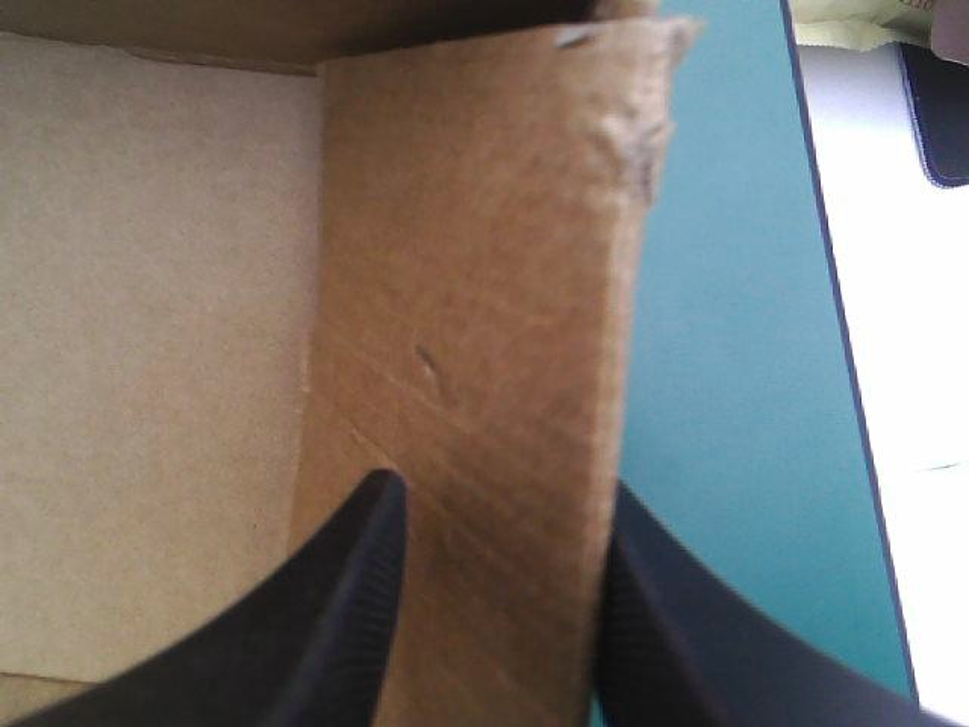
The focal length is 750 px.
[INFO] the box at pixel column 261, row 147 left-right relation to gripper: left
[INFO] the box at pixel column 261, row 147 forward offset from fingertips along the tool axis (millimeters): 123
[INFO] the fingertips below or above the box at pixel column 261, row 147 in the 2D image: below
